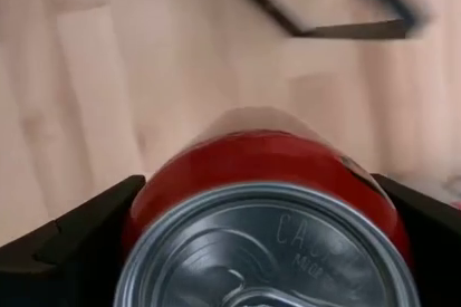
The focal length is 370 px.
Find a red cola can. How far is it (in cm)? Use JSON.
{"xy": [265, 239], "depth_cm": 7.1}
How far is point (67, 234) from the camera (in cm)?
6.9
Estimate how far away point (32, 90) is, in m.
0.299
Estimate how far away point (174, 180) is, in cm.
8.0
